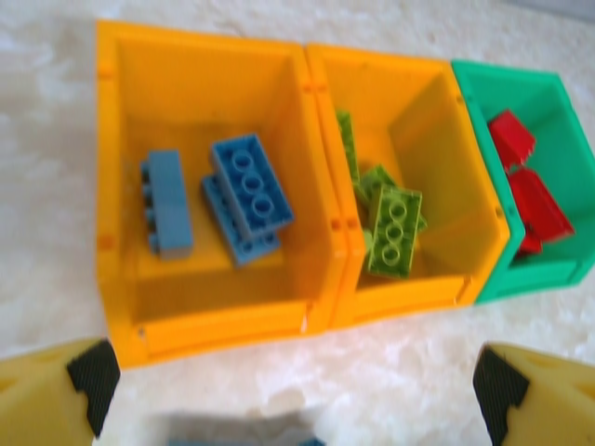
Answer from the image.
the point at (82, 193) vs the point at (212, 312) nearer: The point at (212, 312).
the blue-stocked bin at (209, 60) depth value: 9 in.
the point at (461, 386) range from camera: 11 in.
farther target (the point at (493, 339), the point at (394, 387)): The point at (493, 339).
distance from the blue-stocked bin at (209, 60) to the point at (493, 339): 12 in.
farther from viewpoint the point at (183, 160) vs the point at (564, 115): The point at (564, 115).
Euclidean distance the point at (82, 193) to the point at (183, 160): 3 in.
